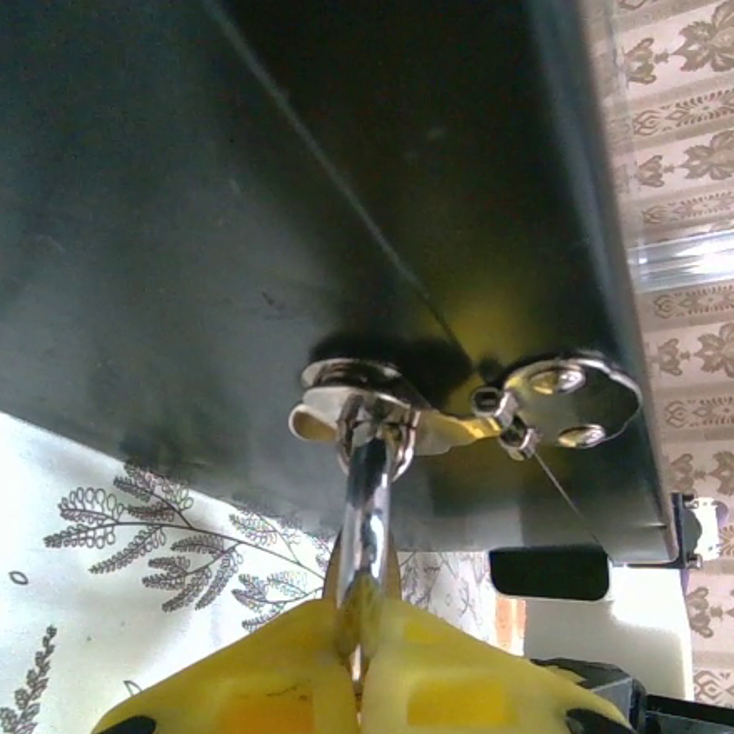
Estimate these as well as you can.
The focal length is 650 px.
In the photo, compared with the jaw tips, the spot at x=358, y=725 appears lower.
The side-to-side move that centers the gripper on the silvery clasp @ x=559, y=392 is 24 millimeters to the right.
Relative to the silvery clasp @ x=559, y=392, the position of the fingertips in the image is lower.
